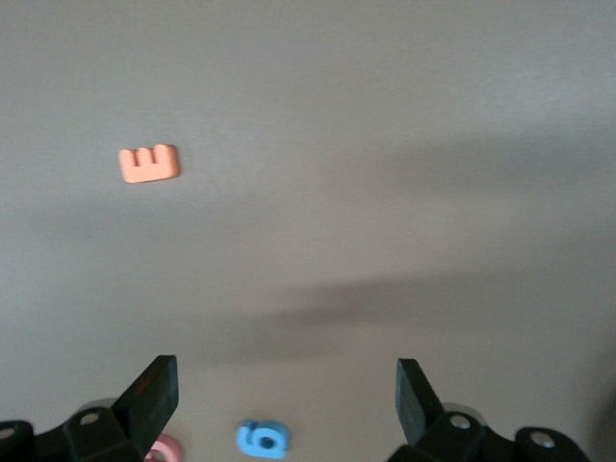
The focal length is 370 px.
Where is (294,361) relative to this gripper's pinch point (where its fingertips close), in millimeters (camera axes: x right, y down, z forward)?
(-1, 22, 83)

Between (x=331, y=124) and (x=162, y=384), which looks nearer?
(x=162, y=384)

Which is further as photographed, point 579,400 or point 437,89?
point 579,400

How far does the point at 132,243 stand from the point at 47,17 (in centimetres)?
14.2

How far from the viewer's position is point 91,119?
23.1cm

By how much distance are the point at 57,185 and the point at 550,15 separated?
0.999 feet

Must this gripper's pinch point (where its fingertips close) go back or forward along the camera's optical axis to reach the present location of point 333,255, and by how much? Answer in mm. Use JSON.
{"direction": "forward", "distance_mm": 65}

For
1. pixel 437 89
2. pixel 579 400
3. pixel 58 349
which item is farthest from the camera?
pixel 58 349

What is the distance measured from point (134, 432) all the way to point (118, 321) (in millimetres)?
164

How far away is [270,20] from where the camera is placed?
0.678 ft

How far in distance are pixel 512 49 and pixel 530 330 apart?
16.1 cm

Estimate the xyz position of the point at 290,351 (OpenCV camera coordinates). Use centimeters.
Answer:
(-1.4, 7.7, 24.6)

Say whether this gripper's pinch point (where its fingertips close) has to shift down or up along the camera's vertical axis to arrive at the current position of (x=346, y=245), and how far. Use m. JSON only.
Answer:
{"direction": "up", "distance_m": 0.056}

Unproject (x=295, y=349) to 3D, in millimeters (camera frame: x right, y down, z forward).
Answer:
(-11, 75, 245)

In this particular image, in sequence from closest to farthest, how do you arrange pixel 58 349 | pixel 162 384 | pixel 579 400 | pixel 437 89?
pixel 162 384
pixel 437 89
pixel 579 400
pixel 58 349

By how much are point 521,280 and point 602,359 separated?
7.0 cm

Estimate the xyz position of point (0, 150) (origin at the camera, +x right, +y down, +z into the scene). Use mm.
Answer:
(-203, -55, 242)

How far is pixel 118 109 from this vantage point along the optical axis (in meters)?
0.227

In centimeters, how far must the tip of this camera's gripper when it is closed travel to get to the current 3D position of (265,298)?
8.1

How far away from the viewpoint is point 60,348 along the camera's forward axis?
0.268 meters

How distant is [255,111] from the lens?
0.217 metres

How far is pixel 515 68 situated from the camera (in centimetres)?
19.7

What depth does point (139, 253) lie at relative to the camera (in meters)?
0.245

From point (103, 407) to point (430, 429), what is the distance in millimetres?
95

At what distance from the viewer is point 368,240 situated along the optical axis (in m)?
0.225

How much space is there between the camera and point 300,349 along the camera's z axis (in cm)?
24.5
